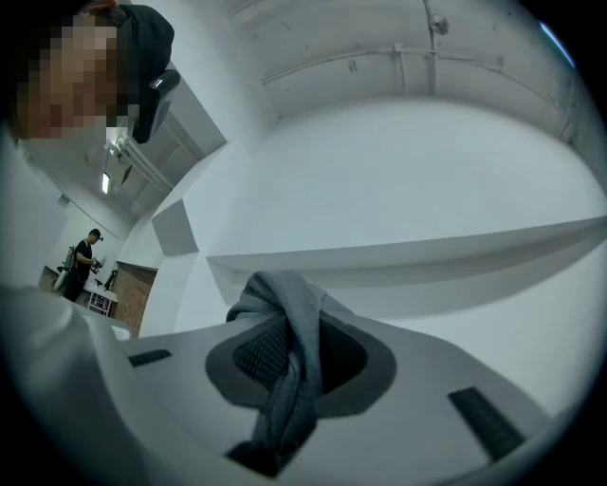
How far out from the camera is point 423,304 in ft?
0.974

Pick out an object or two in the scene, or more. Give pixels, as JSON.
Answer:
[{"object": "grey cloth", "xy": [294, 370]}, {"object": "person", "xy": [82, 266]}]

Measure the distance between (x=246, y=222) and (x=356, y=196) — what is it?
0.357 metres

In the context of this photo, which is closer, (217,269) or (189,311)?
(189,311)

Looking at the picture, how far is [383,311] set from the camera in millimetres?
330

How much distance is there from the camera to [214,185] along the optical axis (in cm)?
52.0

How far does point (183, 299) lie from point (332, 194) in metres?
0.566

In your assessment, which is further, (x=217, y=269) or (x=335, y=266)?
(x=217, y=269)

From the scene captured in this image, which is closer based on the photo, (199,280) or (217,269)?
(199,280)

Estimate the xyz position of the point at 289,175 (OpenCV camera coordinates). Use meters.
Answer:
(-0.055, -0.255, 0.527)

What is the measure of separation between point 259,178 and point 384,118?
75.7cm

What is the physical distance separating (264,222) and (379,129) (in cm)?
66.6

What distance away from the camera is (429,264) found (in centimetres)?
33.4

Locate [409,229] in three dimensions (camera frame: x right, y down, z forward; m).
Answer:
(0.224, -0.025, 0.265)

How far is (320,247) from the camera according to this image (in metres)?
0.320

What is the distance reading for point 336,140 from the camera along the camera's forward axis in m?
0.567

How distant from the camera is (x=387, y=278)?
36.9 cm

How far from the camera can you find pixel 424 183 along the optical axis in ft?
0.994
